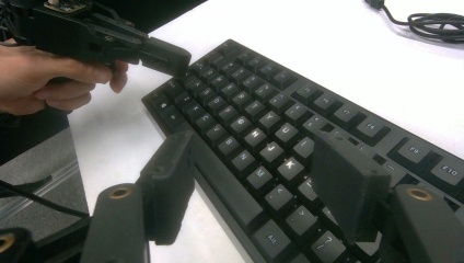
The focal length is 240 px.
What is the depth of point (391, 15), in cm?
25.3
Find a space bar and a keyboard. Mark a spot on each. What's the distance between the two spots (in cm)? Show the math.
Space bar: at (242, 205), depth ≈ 15.3 cm
Keyboard: at (256, 110), depth ≈ 19.7 cm
Offset in the image plane ≈ 6.7 cm
Depth offset = 19.7 − 15.3 = 4.4 cm
Straight-line distance = √(offset in the image plane² + depth offset²) = √(6.7² + 4.4²) = 8.0 cm
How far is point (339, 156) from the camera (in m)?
0.080
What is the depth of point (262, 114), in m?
0.197
